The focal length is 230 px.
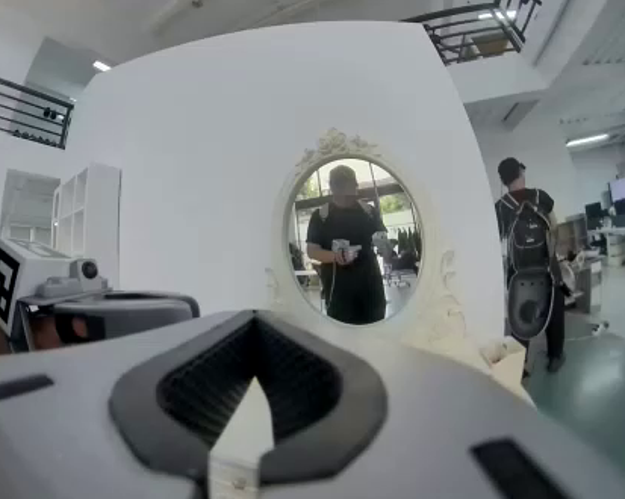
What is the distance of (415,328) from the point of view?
701 mm

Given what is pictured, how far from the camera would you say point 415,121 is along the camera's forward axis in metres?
0.668

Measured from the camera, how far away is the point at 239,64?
2.802 feet

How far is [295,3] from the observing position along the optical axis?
2.584m

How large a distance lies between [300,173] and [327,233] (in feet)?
0.760

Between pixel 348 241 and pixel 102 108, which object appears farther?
pixel 102 108

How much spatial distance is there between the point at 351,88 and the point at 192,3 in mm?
4204

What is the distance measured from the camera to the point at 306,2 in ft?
8.375

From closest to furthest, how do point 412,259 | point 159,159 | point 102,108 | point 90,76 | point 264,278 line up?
point 412,259, point 264,278, point 159,159, point 102,108, point 90,76

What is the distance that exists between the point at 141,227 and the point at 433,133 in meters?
1.478

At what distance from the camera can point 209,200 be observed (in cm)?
91.9

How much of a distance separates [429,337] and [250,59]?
1.350 m

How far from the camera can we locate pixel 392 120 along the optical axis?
687 millimetres

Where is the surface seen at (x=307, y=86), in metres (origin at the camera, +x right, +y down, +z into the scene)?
(0.004, -0.635, 0.764)

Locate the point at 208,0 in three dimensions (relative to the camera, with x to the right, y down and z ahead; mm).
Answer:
(-1552, -4066, 2120)

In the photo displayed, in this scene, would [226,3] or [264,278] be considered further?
[226,3]

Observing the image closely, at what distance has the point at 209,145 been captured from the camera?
0.916 meters

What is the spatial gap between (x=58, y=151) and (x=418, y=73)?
12.254 ft

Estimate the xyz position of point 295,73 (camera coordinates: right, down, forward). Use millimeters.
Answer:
(-43, -724, 773)

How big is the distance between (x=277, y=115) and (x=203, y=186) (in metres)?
0.464

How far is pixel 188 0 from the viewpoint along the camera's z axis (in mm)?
2003

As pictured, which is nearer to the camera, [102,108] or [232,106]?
[232,106]

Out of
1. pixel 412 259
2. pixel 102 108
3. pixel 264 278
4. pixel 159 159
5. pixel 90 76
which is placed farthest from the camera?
pixel 90 76
